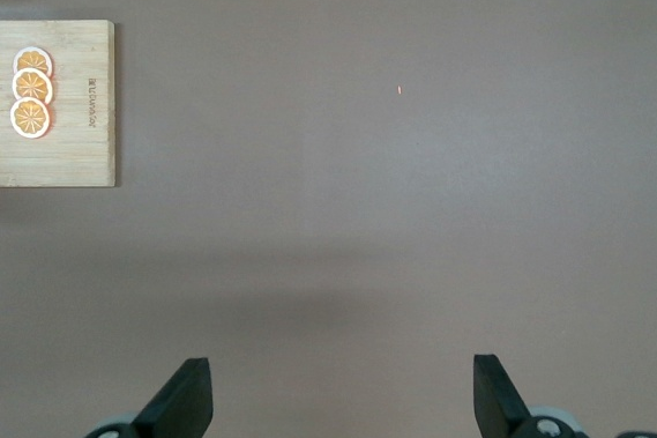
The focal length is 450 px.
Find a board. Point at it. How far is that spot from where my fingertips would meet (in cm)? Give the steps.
Where the fingertips would meet: pixel (343, 364), depth ≈ 16.4 cm
Board: pixel (75, 153), depth ≈ 63.7 cm
Forward = object depth - fingertip depth = 63.7 - 16.4 = 47.3 cm
Right of the fingertips ≈ -41.6 cm
Down from the fingertips ≈ -13.0 cm
Straight-line distance = sqrt(forward^2 + right^2 + down^2) = sqrt(47.3^2 + (-41.6)^2 + (-13.0)^2) = 64.3 cm
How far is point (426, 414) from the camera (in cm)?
63.4
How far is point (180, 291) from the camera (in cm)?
64.5
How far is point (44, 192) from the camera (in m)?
0.649
